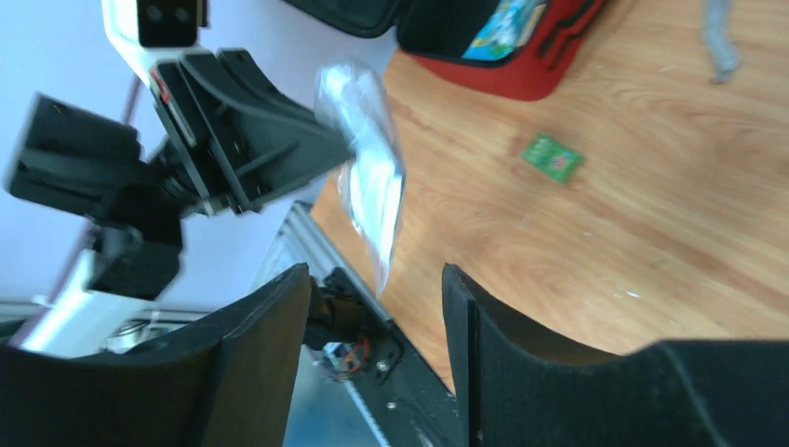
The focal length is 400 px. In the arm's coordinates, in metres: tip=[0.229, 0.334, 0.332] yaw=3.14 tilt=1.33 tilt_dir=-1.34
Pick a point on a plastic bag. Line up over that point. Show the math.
Plastic bag: pixel (352, 106)
Where the gripper would land: (623, 334)
Offset right in the image ≈ -0.023 m
Offset up in the image ≈ 0.090 m
Image right, in the arm's axes = (cos(yaw), sin(yaw)) = (cos(3.14), sin(3.14)) = (-1.000, 0.002)
Image up, in the arm's axes = (-sin(yaw), cos(yaw)) = (-0.002, -1.000)
Move = offset right · image right + offset up · image up = -0.023 · (-1.000, 0.002) + 0.090 · (-0.002, -1.000) = (0.023, -0.090) m
New position = tip + move = (0.229, 0.334) + (0.023, -0.090) = (0.252, 0.244) m
Length of the move = √(0.023² + (-0.090)²) = 0.093 m
Lined up before the move (within 0.02 m)? 0.093 ≥ 0.02, so no
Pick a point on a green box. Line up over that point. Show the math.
Green box: pixel (546, 154)
Where the gripper would land: (623, 334)
Offset right in the image ≈ -0.032 m
Offset up in the image ≈ 0.188 m
Image right, in the arm's axes = (cos(yaw), sin(yaw)) = (cos(3.14), sin(3.14)) = (-1.000, 0.002)
Image up, in the arm's axes = (-sin(yaw), cos(yaw)) = (-0.002, -1.000)
Move = offset right · image right + offset up · image up = -0.032 · (-1.000, 0.002) + 0.188 · (-0.002, -1.000) = (0.032, -0.188) m
New position = tip + move = (0.229, 0.334) + (0.032, -0.188) = (0.261, 0.146) m
Length of the move = √(0.032² + (-0.188)²) = 0.191 m
Lined up before the move (within 0.02 m)? 0.191 ≥ 0.02, so no
